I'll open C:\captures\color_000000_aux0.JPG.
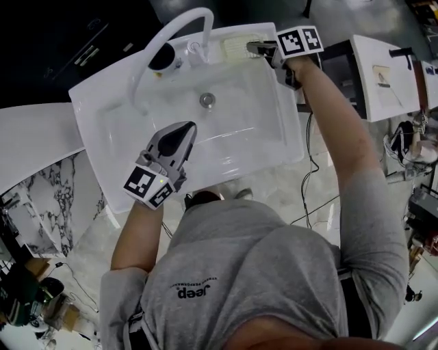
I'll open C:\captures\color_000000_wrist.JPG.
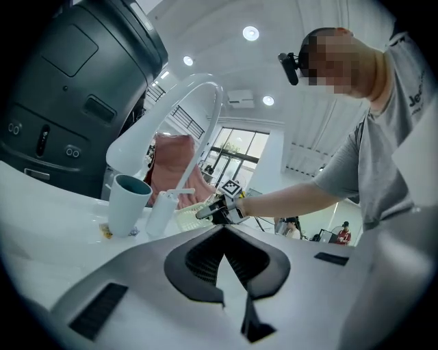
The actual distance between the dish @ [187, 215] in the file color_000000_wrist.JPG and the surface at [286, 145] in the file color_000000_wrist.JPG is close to 3.10 m.
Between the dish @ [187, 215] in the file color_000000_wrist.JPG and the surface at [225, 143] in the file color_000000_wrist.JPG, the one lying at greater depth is the surface at [225, 143] in the file color_000000_wrist.JPG.
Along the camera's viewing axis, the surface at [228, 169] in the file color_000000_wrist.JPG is 6.08 m out.
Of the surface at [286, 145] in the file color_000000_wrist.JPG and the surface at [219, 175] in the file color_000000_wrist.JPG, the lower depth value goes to the surface at [286, 145] in the file color_000000_wrist.JPG.
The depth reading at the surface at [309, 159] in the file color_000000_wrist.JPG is 2.83 m.
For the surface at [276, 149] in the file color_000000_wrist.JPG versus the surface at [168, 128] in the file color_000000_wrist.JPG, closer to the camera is the surface at [276, 149] in the file color_000000_wrist.JPG.
